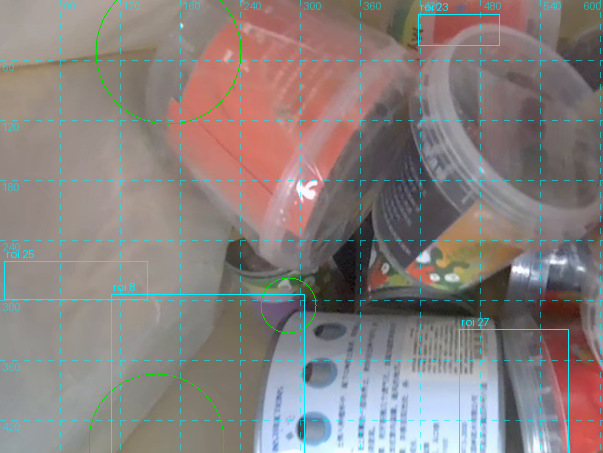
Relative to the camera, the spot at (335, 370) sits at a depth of 0.18m.
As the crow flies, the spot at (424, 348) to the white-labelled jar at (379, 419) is 0.03m.
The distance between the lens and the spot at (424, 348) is 0.18m.
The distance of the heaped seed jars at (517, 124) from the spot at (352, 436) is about 0.11m.
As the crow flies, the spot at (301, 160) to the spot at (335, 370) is 0.07m.
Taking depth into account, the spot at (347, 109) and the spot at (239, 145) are 0.04m apart.
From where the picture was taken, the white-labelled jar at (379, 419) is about 0.17m away.
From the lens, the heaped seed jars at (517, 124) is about 0.15m away.
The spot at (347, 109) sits 0.15m from the camera.
